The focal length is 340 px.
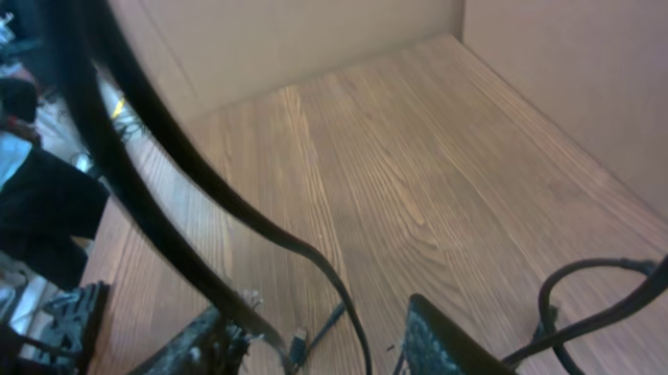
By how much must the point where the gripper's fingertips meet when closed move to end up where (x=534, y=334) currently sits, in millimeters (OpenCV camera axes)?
(214, 122, 257)

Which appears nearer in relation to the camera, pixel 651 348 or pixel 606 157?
pixel 651 348

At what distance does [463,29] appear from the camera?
2.413 ft

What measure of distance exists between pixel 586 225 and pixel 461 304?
188mm

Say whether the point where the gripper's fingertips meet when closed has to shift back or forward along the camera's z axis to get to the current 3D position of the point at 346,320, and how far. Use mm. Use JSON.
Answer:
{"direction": "forward", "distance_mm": 314}

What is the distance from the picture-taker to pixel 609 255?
0.385m

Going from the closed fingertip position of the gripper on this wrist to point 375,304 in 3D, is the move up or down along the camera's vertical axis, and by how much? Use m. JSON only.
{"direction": "down", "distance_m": 0.111}

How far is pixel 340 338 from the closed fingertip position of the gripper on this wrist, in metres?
0.334

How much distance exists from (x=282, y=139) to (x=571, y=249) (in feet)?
1.641

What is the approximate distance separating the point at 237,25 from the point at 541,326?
71.2 cm

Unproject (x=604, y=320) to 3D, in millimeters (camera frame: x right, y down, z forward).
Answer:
(280, 138, 343)

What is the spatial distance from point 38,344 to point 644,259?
0.712 meters

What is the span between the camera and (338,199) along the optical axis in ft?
1.757

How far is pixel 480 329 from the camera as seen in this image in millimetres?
366

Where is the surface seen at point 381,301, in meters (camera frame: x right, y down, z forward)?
(0.062, 0.142, 0.413)

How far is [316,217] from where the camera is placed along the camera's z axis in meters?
0.522

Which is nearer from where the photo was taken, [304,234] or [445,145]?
[304,234]

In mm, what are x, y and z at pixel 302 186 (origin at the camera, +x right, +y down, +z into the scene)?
(-48, 2, 572)

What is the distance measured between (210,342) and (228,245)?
0.486 meters

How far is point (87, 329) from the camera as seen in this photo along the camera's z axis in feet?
1.511

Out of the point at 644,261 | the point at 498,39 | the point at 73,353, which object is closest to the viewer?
the point at 644,261

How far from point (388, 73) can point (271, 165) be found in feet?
1.095

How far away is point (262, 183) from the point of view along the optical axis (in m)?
0.601

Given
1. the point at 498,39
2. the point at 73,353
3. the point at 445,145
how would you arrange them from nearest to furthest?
the point at 73,353 < the point at 445,145 < the point at 498,39

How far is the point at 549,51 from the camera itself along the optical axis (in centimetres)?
50.1

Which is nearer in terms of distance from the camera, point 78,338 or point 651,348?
point 651,348

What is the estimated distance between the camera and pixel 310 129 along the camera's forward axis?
0.672m
